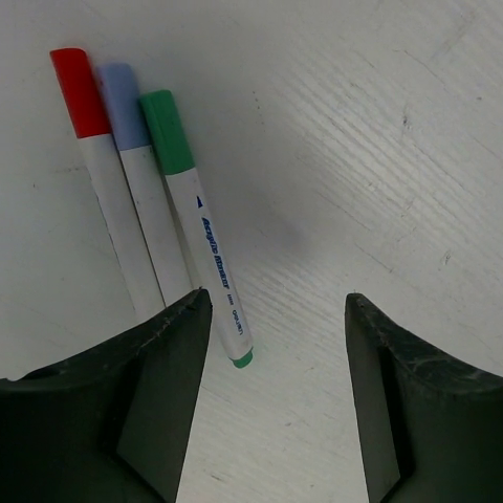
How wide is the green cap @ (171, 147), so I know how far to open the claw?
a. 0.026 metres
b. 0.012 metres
b
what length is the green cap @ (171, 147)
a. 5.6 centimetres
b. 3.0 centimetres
b
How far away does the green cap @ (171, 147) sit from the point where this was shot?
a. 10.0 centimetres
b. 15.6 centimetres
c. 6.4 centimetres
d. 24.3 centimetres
b
